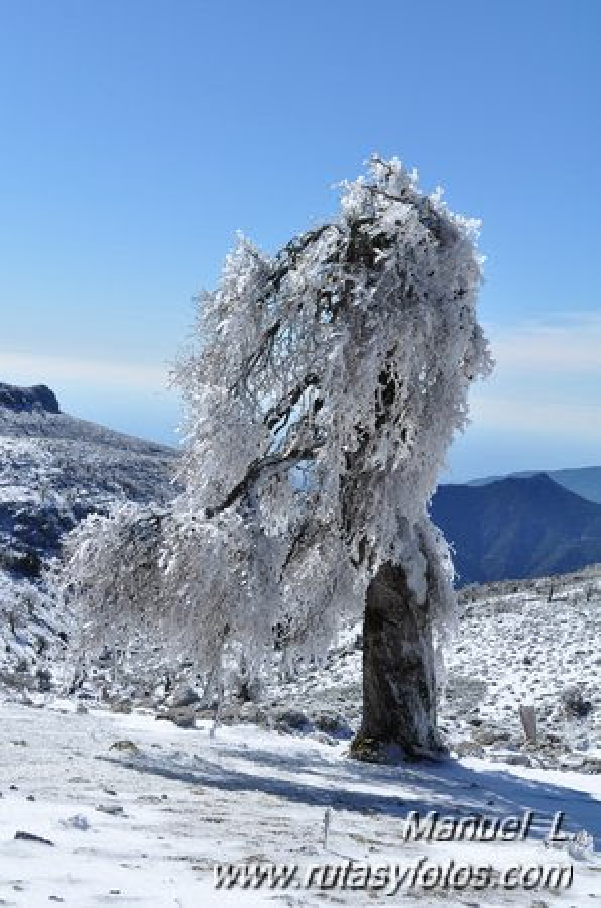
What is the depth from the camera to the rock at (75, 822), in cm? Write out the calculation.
Opposite edges: (60, 821), (89, 826)
Physical size across the line of sight ≈ 16.5 cm
Size in the image = √((89 - 60)² + (826 - 821)²) = 29 px
Focal length ≈ 1040 px
Distance = focal length × physical size / size in the image = 1040 × 16.5 / 29 = 591.7 cm
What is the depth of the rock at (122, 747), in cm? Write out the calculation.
Opposite edges: (109, 746), (140, 750)
Physical size across the line of sight ≈ 29.8 cm
Size in the image = √((140 - 109)² + (750 - 746)²) = 31 px
Distance = focal length × physical size / size in the image = 1040 × 29.8 / 31 = 999.7 cm
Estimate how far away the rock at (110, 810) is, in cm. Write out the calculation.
Opposite edges: (96, 809), (124, 811)
Physical size across the line of sight ≈ 17.2 cm
Size in the image = √((124 - 96)² + (811 - 809)²) = 28 px
Distance = focal length × physical size / size in the image = 1040 × 17.2 / 28 = 638.9 cm
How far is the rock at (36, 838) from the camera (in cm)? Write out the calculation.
Opposite edges: (13, 835), (53, 843)
Physical size across the line of sight ≈ 20.6 cm
Size in the image = √((53 - 13)² + (843 - 835)²) = 41 px
Distance = focal length × physical size / size in the image = 1040 × 20.6 / 41 = 522.5 cm
